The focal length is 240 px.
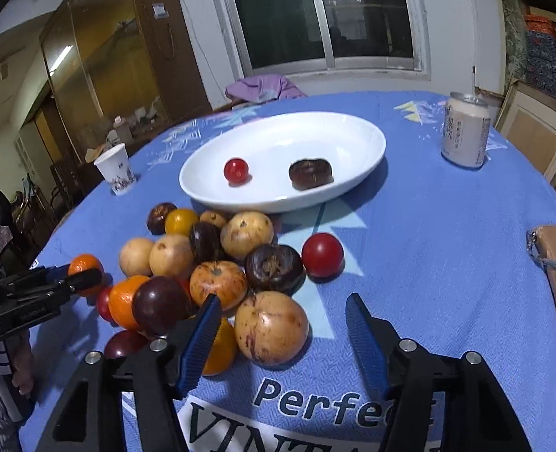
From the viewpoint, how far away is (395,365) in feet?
0.208

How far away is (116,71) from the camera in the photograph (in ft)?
3.288

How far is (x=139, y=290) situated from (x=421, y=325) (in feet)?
0.583

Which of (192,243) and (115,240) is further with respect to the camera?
(115,240)

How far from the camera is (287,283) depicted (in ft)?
0.519

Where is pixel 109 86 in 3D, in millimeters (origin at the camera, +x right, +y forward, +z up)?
(-1098, 1091, 923)

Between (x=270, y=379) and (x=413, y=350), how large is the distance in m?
0.092

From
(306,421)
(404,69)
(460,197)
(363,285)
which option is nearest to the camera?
(306,421)

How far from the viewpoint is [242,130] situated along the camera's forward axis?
377 mm

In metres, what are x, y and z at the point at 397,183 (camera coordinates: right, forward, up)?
(0.130, 0.238, 0.048)

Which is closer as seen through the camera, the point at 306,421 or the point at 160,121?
the point at 306,421

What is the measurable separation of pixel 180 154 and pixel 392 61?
1.354m

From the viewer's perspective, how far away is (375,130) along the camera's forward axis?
0.270 m

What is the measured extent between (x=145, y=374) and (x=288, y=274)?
11.6 cm

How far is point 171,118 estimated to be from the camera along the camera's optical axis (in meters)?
1.160

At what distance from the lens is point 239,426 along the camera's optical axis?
0.101 m

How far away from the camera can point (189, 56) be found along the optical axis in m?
1.165

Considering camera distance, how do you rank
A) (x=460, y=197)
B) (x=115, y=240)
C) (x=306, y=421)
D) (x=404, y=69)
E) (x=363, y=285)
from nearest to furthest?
(x=306, y=421) < (x=363, y=285) < (x=460, y=197) < (x=115, y=240) < (x=404, y=69)

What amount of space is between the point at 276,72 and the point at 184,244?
5.046 ft

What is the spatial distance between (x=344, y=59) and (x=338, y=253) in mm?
1471

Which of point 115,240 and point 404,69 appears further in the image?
point 404,69

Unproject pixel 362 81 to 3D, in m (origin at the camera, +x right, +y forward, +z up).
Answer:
(0.469, 1.137, 0.828)

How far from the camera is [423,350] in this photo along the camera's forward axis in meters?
0.064
